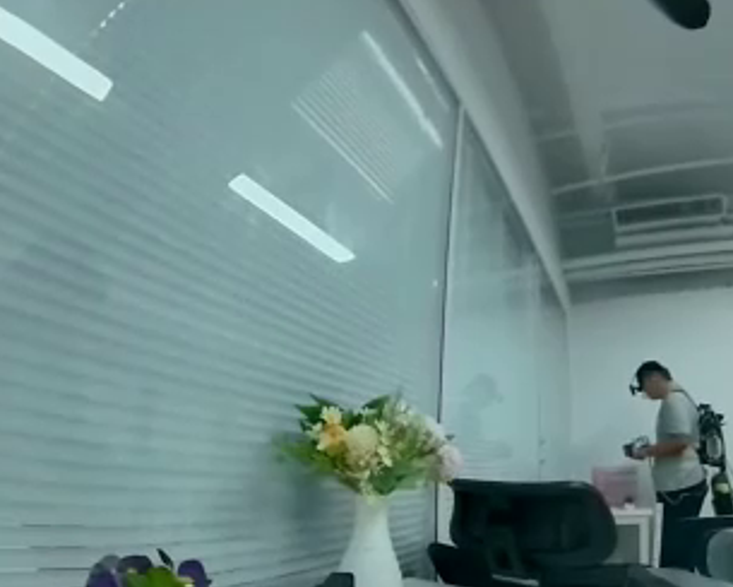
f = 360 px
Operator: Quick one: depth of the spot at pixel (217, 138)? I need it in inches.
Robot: Approx. 21.5 inches.
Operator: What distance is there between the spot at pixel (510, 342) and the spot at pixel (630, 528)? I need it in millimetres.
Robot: Approx. 1109 millimetres.
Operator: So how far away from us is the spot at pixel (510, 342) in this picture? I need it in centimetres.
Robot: Approx. 140.7 centimetres.
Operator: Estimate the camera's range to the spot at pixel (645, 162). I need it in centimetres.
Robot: Approx. 223.2 centimetres.
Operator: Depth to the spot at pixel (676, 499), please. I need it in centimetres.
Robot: Approx. 119.6 centimetres.
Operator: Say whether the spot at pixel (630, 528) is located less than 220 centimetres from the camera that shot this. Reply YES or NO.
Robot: YES.
